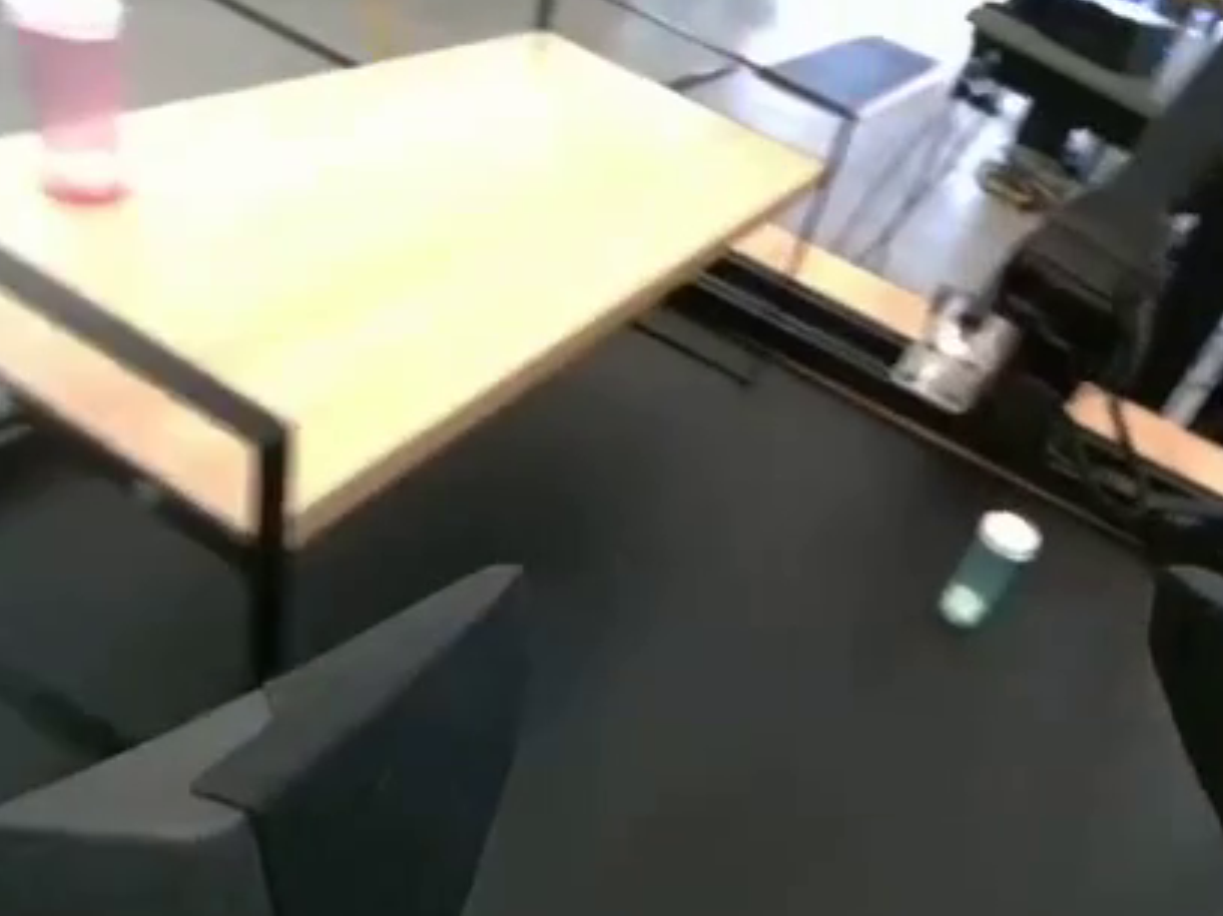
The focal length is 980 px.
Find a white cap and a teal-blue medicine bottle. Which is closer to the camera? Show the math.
White cap: pixel (55, 7), depth ≈ 28.1 cm
Teal-blue medicine bottle: pixel (1002, 548), depth ≈ 47.4 cm
Depths: 28.1 < 47.4
Closer to the camera: white cap
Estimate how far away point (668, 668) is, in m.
0.43
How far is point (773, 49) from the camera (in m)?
4.39
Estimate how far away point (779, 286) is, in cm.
69.8
